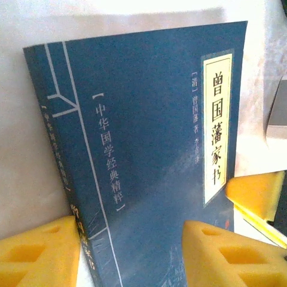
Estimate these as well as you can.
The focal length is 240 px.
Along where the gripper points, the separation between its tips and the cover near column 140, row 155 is 0.02 m.
